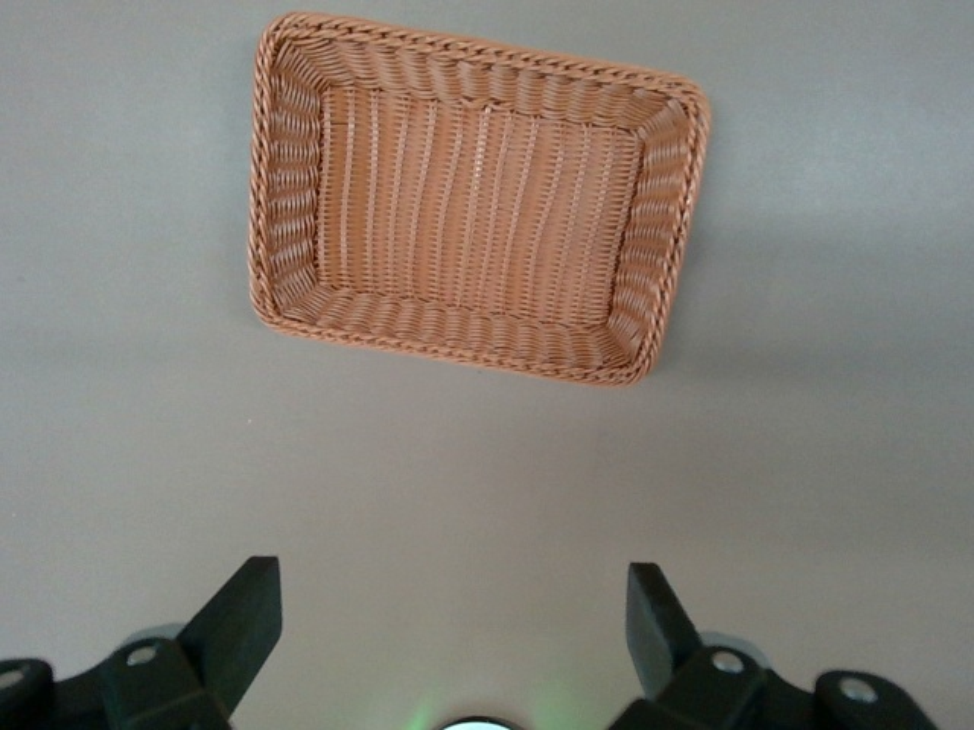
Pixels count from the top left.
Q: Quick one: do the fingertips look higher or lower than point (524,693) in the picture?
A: higher
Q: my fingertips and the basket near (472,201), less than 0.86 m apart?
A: yep
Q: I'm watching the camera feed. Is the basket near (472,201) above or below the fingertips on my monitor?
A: above
